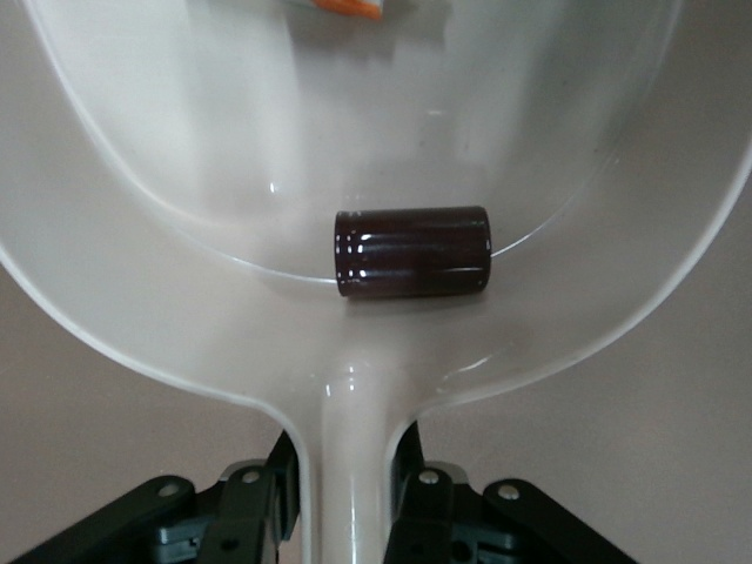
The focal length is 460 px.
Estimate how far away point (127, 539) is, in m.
0.09
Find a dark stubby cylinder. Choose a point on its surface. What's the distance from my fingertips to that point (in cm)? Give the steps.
Where the fingertips would meet: at (351, 459), depth ≈ 16.4 cm
Dark stubby cylinder: at (411, 253), depth ≈ 16.3 cm
Forward = object depth − fingertip depth = 16.3 − 16.4 = -0.1 cm
Right of the fingertips ≈ 2.2 cm
Down from the fingertips ≈ -7.4 cm
Distance = √(forward² + right² + down²) = √((-0.1)² + 2.2² + (-7.4)²) = 7.7 cm
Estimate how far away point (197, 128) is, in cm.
16.9
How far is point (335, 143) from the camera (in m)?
0.17
